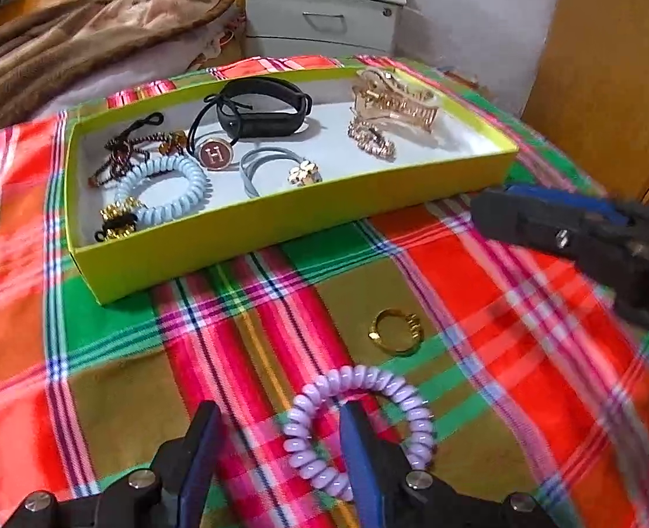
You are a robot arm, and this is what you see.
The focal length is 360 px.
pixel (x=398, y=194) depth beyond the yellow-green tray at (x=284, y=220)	2.9 cm
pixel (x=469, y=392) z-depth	13.3 cm
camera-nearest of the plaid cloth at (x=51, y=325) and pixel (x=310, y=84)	the plaid cloth at (x=51, y=325)
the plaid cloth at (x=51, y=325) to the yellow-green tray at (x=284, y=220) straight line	11.8 cm
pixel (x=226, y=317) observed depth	14.0 cm
